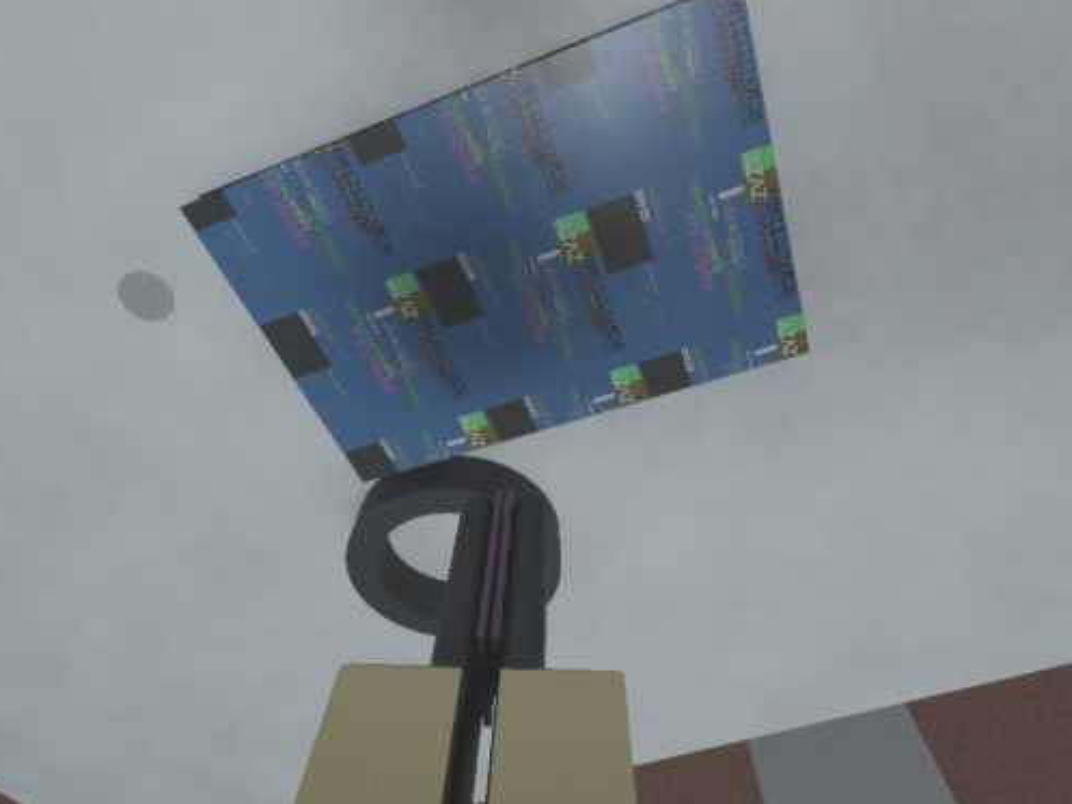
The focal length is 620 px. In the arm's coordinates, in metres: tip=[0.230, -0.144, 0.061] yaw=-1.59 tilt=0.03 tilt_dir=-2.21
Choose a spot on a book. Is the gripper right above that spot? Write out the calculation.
Book: at (525, 244)
Going straight down, the gripper lands at: (524, 281)
Offset right in the image ~ 0.001 m
Offset up in the image ~ 0.015 m
Image right, in the arm's axes = (cos(yaw), sin(yaw)) = (cos(-1.59), sin(-1.59)) = (-0.019, -1.000)
Image up, in the arm's axes = (-sin(yaw), cos(yaw)) = (1.000, -0.019)
Move = offset right * image right + offset up * image up = 0.001 * (-0.019, -1.000) + 0.015 * (1.000, -0.019) = (0.015, -0.001) m
New position = tip + move = (0.230, -0.144) + (0.015, -0.001) = (0.245, -0.145) m
Length of the move = sqrt(0.015**2 + (-0.001)**2) = 0.015 m
Lined up (within 0.02 m)? 0.015 < 0.02, so yes
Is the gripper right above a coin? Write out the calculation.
Coin: at (145, 296)
Going straight down, the gripper lands at: (524, 281)
Offset right in the image ~ -0.158 m
Offset up in the image ~ -0.013 m
Image right, in the arm's axes = (cos(yaw), sin(yaw)) = (cos(-1.59), sin(-1.59)) = (-0.019, -1.000)
Image up, in the arm's axes = (-sin(yaw), cos(yaw)) = (1.000, -0.019)
Move = offset right * image right + offset up * image up = -0.158 * (-0.019, -1.000) + (-0.013) * (1.000, -0.019) = (-0.010, 0.158) m
New position = tip + move = (0.230, -0.144) + (-0.010, 0.158) = (0.220, 0.014) m
Length of the move = sqrt((-0.010)**2 + 0.158**2) = 0.158 m
Lined up (within 0.02 m)? 0.158 >= 0.02, so no
